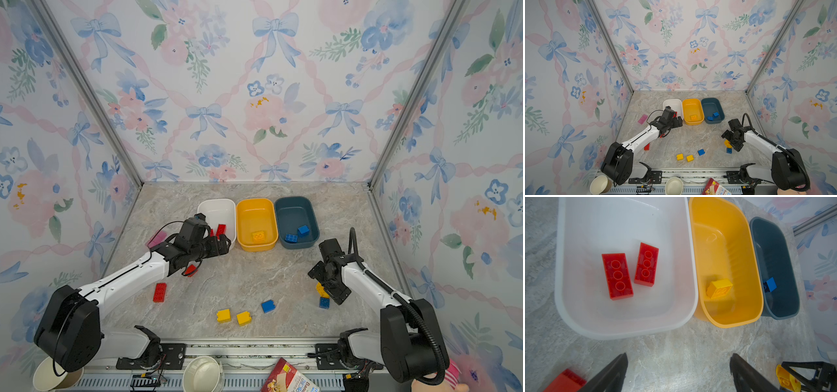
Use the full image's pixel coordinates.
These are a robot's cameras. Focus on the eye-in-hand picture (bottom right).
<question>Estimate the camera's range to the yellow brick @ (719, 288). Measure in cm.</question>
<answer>22.6 cm</answer>
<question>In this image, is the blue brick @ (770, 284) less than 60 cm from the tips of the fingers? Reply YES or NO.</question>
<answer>YES</answer>
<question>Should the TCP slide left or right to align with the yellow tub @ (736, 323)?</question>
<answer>Right</answer>
